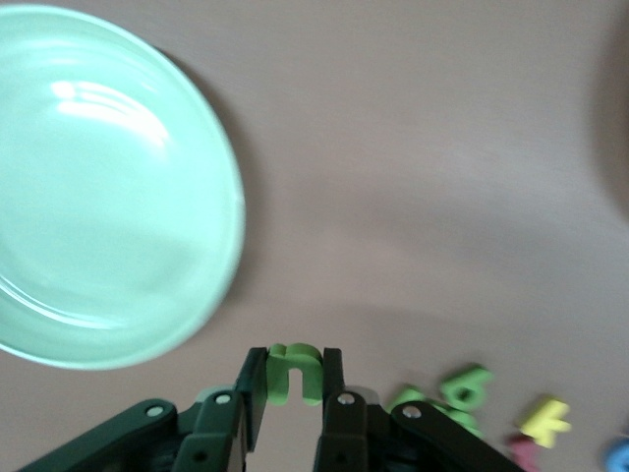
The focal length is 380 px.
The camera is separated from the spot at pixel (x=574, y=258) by 10 inches.
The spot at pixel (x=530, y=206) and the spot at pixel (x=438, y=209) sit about 2 inches from each other.
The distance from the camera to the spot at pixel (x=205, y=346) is 10 inches.
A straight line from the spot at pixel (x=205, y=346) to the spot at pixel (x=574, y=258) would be 10 inches long.
